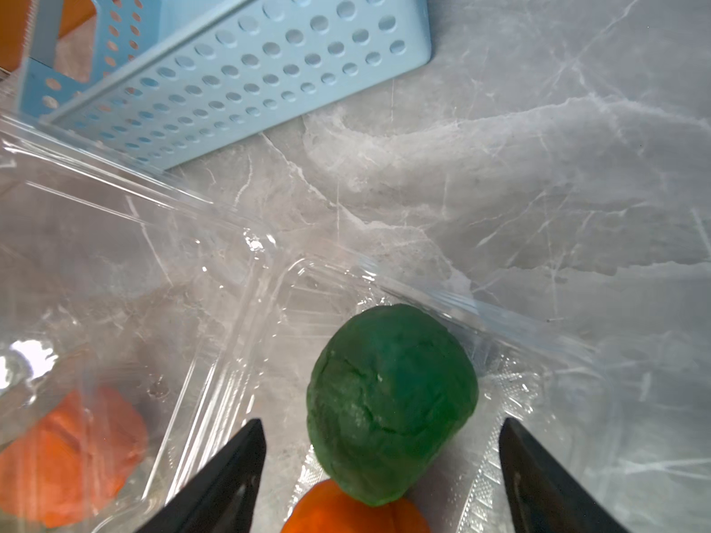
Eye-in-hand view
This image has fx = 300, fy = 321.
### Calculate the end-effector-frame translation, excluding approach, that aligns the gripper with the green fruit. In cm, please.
right by 0 cm, then up by 1 cm

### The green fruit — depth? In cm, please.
about 10 cm

